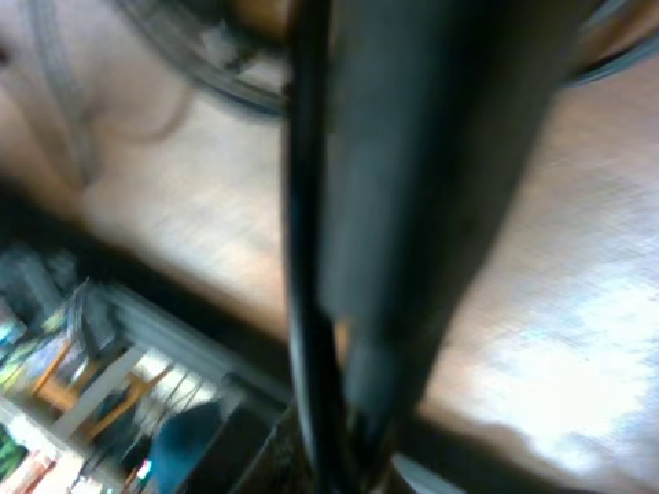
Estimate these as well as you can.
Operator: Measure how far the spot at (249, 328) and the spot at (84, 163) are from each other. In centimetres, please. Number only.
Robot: 11
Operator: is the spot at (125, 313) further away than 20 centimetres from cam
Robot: yes
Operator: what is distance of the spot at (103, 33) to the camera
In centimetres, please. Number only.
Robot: 14
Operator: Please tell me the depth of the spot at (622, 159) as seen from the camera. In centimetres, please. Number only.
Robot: 9
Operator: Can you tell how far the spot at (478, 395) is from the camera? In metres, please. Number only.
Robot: 0.17
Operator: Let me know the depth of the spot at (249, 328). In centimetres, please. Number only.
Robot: 23
